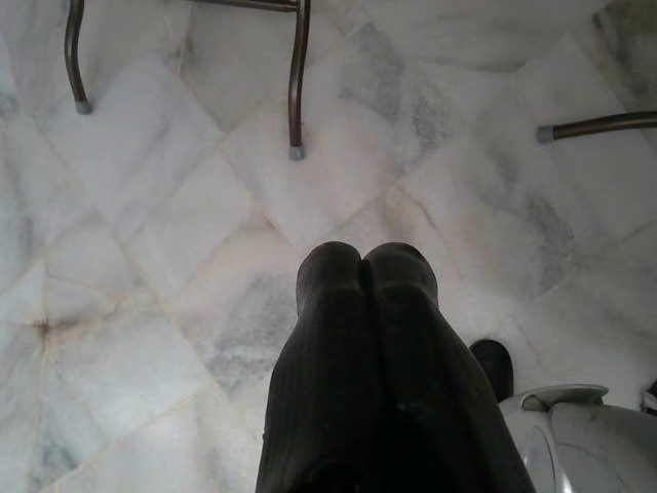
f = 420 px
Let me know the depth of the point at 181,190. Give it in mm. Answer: 767 mm
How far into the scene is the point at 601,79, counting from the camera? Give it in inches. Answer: 25.9 in
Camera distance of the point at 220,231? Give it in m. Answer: 0.737 m
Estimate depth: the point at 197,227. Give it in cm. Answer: 74.8 cm
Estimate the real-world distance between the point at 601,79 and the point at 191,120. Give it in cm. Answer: 69.1 cm
